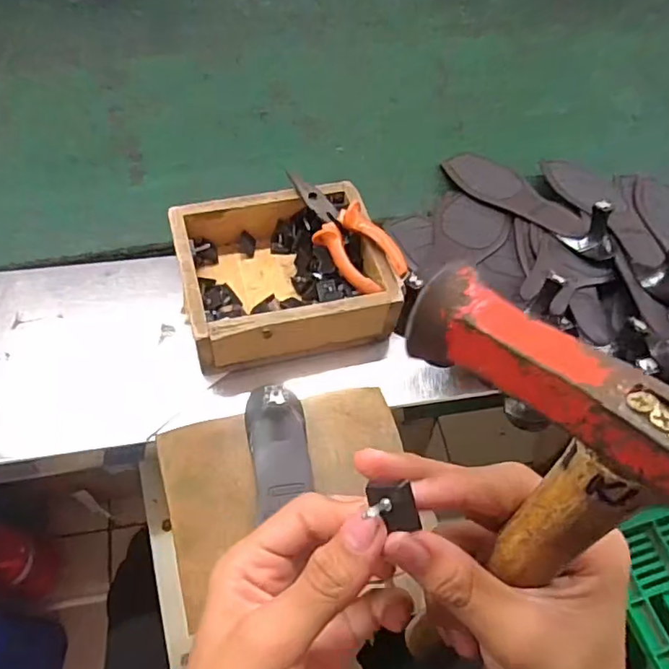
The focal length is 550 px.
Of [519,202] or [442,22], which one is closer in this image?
[519,202]

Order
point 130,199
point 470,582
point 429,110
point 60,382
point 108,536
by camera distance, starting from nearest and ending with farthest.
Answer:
point 470,582 → point 60,382 → point 130,199 → point 429,110 → point 108,536

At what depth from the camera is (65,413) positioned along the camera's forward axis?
0.46 meters

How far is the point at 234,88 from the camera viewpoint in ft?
2.44

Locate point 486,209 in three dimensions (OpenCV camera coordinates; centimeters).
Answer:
(16.2, -13.2, 61.5)

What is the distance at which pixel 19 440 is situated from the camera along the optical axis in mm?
439

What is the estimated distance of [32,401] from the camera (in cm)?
45.9

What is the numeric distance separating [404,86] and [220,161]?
0.32m

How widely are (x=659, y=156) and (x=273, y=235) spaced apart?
511mm

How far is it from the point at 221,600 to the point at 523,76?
2.746 feet

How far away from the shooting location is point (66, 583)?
3.329 ft

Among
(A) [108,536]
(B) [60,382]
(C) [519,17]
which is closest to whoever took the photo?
(B) [60,382]

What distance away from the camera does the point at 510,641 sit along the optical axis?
0.20m

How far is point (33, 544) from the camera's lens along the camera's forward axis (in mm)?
987

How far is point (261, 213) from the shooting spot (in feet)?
1.76

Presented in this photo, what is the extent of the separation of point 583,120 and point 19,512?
44.02 inches

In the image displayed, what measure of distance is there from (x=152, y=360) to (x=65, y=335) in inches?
3.32

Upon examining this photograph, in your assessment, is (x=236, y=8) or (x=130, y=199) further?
(x=236, y=8)

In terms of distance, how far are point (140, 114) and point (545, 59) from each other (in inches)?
22.75

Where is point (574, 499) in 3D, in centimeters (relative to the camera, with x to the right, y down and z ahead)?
(7.4, 5.2, 17.2)

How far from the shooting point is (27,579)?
958mm

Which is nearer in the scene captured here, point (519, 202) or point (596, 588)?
point (596, 588)

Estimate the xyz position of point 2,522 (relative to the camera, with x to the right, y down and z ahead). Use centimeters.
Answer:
(-60.4, 34.1, 94.9)
